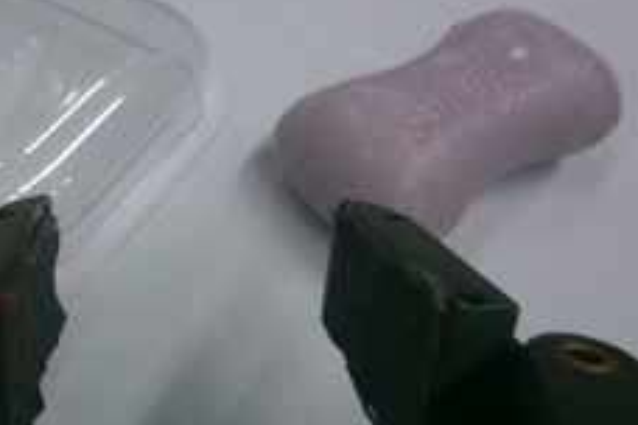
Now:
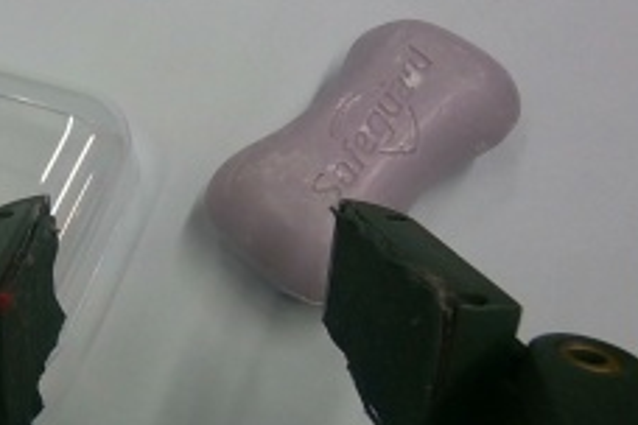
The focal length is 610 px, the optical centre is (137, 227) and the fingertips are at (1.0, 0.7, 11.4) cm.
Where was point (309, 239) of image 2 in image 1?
[387, 169]
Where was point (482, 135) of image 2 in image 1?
[581, 127]
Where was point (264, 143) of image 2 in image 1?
[355, 79]
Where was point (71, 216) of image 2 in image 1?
[122, 129]
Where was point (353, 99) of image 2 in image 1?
[453, 57]
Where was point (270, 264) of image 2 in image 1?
[337, 194]
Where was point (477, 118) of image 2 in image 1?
[578, 104]
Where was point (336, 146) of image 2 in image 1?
[430, 92]
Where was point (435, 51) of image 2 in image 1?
[543, 34]
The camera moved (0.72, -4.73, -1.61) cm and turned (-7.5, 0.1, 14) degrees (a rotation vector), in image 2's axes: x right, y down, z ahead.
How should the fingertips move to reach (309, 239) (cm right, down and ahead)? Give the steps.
In image 1: (387, 169)
Lens distortion: small
Without the rotation = (387, 169) rotated by (7.5, -0.1, -14) degrees = (361, 27)
Shift in y = 27 − 239 = -212 px
Pixels from centre = 27 − 227 = -200 px
Depth = (focal length × move down − pixels from centre × move ahead) ÷ shift = (610 × (-4.73) − (-200) × (-1.61)) ÷ (-212) = (-2885.3 − 322) ÷ (-212) = -3207.3 ÷ (-212) = 15.1 cm
Right of the camera = (x − centre x) × depth ÷ focal length = (309 − 137) × 15.1 ÷ 610 = 4.3 cm
Down from the camera = (y − centre y) × depth ÷ focal length = (239 − 227) × 15.1 ÷ 610 = 0.3 cm
Offset = (right, down, depth) − fingertips = (4.3, 0.3, 15.1) − (1.0, 0.7, 11.4) = (3.3, -0.4, 3.7) cm
If I closed now, would that point be between the fingertips? no
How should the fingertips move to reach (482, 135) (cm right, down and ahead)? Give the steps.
In image 1: (581, 127)
Lens distortion: small
Without the rotation = (581, 127) rotated by (7.5, -0.1, -14) degrees = (549, -67)
Shift in y = -67 − 135 = -202 px
Pixels from centre = -67 − 227 = -294 px
Depth = (focal length × move down − pixels from centre × move ahead) ÷ shift = (610 × (-4.73) − (-294) × (-1.61)) ÷ (-202) = (-2885.3 − 473.34) ÷ (-202) = -3358.64 ÷ (-202) = 16.6 cm
Right of the camera = (x − centre x) × depth ÷ focal length = (482 − 137) × 16.6 ÷ 610 = 9.4 cm
Down from the camera = (y − centre y) × depth ÷ focal length = (135 − 227) × 16.6 ÷ 610 = -2.5 cm
Offset = (right, down, depth) − fingertips = (9.4, -2.5, 16.6) − (1.0, 0.7, 11.4) = (8.4, -3.2, 5.2) cm
If I closed now, would that point be between the fingertips? no
